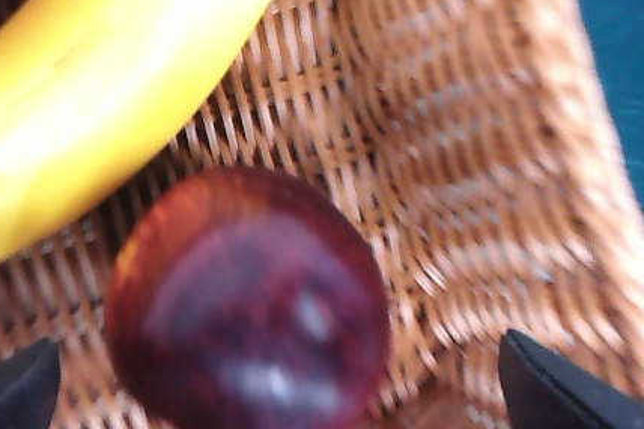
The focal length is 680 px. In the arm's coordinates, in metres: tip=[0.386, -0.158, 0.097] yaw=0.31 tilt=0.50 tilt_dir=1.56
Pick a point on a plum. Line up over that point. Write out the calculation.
Plum: at (249, 316)
Going straight down, the gripper lands at: (287, 353)
Gap right in the picture ~ -0.006 m
Gap up in the picture ~ 0.006 m
Picture right, in the arm's axes = (cos(yaw), sin(yaw)) = (cos(0.31), sin(0.31)) = (0.952, 0.305)
Picture up, in the arm's axes = (-sin(yaw), cos(yaw)) = (-0.305, 0.952)
Move = gap right * picture right + gap up * picture up = -0.006 * (0.952, 0.305) + 0.006 * (-0.305, 0.952) = (-0.008, 0.004) m
Target = tip + move = (0.386, -0.158) + (-0.008, 0.004) = (0.378, -0.154) m
Length of the move = sqrt((-0.008)**2 + 0.004**2) = 0.009 m
Lined up to begin with (within 0.02 m)? 0.009 < 0.02, so yes
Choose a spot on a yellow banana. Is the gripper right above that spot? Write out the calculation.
Yellow banana: at (75, 83)
Going straight down, the gripper lands at: (287, 353)
Gap right in the picture ~ -0.039 m
Gap up in the picture ~ 0.051 m
Picture right, in the arm's axes = (cos(yaw), sin(yaw)) = (cos(0.31), sin(0.31)) = (0.952, 0.305)
Picture up, in the arm's axes = (-sin(yaw), cos(yaw)) = (-0.305, 0.952)
Move = gap right * picture right + gap up * picture up = -0.039 * (0.952, 0.305) + 0.051 * (-0.305, 0.952) = (-0.053, 0.037) m
Target = tip + move = (0.386, -0.158) + (-0.053, 0.037) = (0.333, -0.121) m
Length of the move = sqrt((-0.053)**2 + 0.037**2) = 0.065 m
Lined up (within 0.02 m)? 0.065 >= 0.02, so no
